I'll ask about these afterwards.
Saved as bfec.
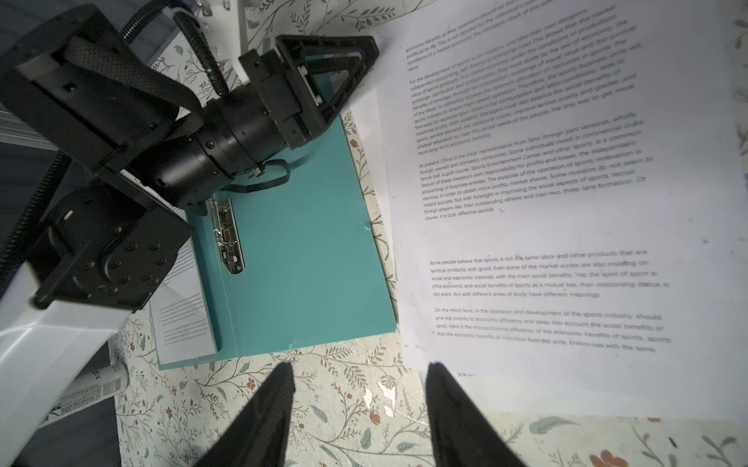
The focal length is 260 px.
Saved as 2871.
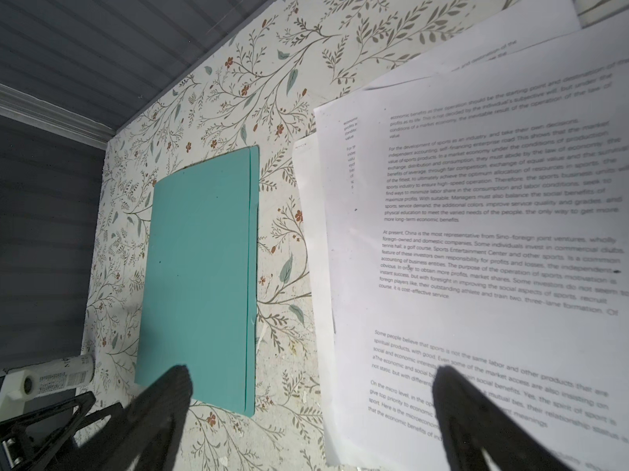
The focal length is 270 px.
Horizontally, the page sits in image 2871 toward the right.
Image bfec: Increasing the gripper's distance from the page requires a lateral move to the left.
